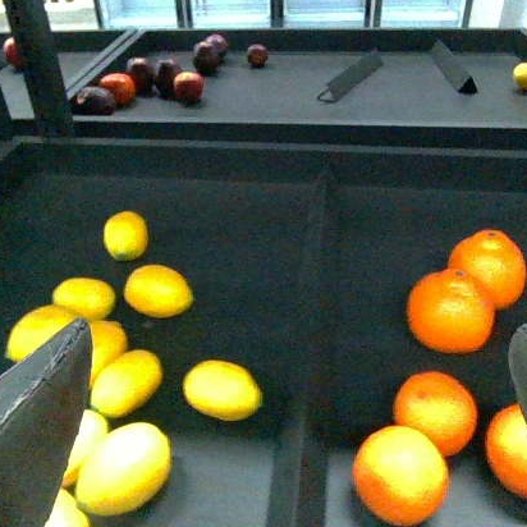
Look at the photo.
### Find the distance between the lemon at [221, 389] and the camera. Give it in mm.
509mm from the camera.

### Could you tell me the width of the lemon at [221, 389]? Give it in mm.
Something like 58mm.

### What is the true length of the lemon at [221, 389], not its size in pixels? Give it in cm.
Somewhere around 8.4cm.

